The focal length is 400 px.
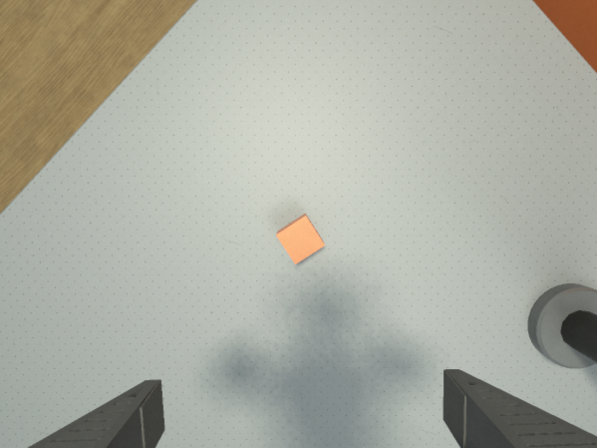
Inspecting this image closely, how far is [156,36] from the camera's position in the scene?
1.25m

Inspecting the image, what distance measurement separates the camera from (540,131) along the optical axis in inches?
16.54

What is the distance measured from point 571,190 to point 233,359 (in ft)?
1.34

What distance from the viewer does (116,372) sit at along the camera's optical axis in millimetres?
449

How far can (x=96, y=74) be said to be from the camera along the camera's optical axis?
1.26 meters

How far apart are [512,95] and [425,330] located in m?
0.27

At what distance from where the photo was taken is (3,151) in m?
1.29

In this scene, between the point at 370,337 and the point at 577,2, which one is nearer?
the point at 370,337

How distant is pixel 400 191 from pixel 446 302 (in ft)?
0.44

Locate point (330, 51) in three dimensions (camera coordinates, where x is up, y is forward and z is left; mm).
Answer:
(177, 413, -33)

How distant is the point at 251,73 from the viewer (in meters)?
0.42

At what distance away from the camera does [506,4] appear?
0.41 meters

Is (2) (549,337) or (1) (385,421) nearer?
(2) (549,337)

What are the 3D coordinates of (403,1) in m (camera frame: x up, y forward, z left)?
(0.225, 0.408, -0.106)

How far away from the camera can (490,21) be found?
40.9 cm

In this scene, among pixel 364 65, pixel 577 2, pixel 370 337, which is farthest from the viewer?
pixel 577 2

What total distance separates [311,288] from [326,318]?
1.48 inches
